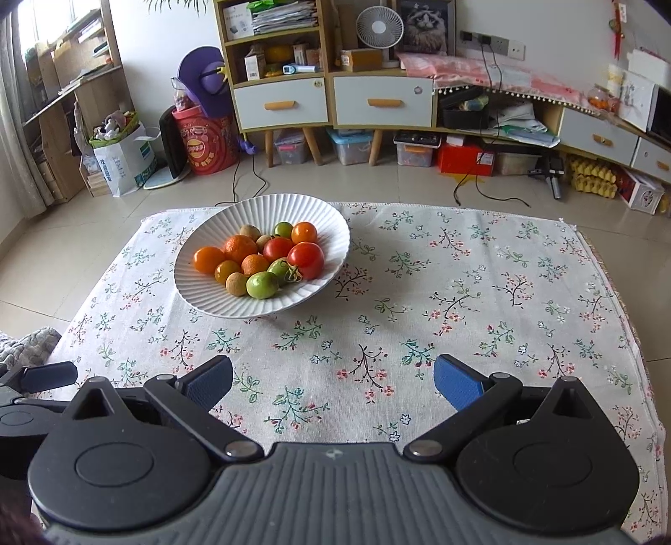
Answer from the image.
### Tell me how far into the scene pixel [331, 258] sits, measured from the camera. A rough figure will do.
Estimated at 33 centimeters.

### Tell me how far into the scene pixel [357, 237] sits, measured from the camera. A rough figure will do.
Estimated at 40 centimeters.

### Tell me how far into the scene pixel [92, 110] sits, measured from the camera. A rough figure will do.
Estimated at 108 centimeters.

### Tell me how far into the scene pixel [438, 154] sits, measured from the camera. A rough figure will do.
Estimated at 114 centimeters.

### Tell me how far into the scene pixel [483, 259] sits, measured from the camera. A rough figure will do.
Estimated at 36 centimeters.

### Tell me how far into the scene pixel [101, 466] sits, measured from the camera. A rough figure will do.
Estimated at 4 centimeters.

